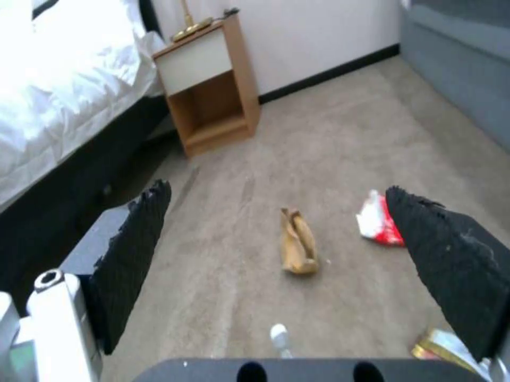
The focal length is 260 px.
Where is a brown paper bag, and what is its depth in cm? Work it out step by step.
Position in the image: (300, 260)
Edge pixels: (299, 213), (299, 274)
Size in the image = 274 − 213 = 61 px
Actual size ≈ 14.6 cm
Depth = focal length × actual size ÷ size in the image = 260 × 14.6 ÷ 61 = 62.2 cm
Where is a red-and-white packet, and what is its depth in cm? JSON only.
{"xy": [376, 224], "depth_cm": 62.4}
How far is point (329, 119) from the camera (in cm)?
118.2
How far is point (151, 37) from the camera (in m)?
1.460
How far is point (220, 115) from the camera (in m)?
1.589
